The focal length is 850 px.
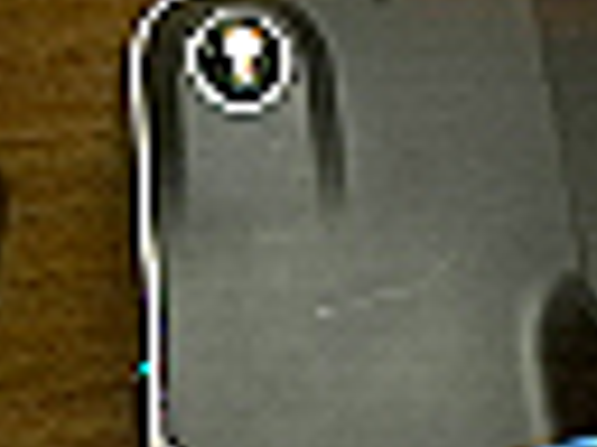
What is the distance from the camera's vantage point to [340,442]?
15.96 inches

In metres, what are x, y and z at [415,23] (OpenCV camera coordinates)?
(0.066, -0.113, 0.477)

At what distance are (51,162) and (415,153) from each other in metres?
0.389

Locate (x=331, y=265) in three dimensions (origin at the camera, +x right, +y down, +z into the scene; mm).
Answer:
(17, 22, 434)

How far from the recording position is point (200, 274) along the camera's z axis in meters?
0.429

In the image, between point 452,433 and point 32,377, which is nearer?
point 452,433

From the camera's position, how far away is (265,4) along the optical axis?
471 millimetres

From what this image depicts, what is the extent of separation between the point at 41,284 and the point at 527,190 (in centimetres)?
42.9

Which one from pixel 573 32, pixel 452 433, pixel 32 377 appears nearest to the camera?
pixel 452 433

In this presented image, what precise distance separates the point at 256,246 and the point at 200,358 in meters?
0.062

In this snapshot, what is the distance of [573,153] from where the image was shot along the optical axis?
504mm

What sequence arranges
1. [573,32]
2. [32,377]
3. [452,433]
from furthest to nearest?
[32,377] → [573,32] → [452,433]

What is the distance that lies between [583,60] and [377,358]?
0.824 ft

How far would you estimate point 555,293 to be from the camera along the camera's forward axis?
1.417 feet

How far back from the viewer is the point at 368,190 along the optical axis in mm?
446

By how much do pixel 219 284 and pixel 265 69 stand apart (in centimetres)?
11.7

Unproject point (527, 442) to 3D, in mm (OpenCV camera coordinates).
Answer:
(114, 110, 407)

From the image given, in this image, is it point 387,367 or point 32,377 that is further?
point 32,377

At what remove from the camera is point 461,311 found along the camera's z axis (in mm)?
428

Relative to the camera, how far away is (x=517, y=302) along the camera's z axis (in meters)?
0.430

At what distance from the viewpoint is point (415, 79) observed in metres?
0.467

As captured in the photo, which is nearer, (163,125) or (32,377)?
(163,125)

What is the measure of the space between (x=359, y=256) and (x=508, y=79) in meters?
0.136
